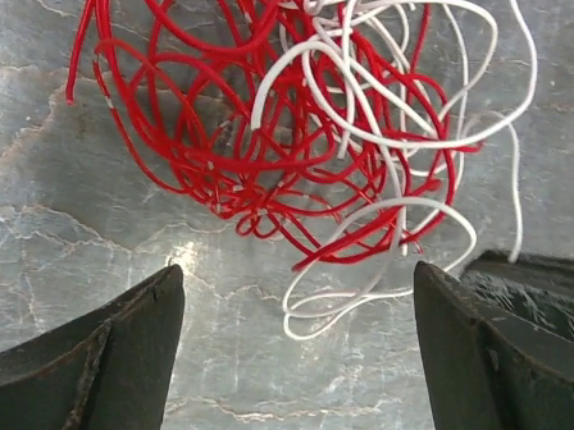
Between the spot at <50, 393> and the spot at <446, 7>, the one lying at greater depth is the spot at <446, 7>.
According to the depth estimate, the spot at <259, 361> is 0.209 m from the camera.
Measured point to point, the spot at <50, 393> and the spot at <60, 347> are 0.017 m apart.
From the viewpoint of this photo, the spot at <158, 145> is 0.162 m away.
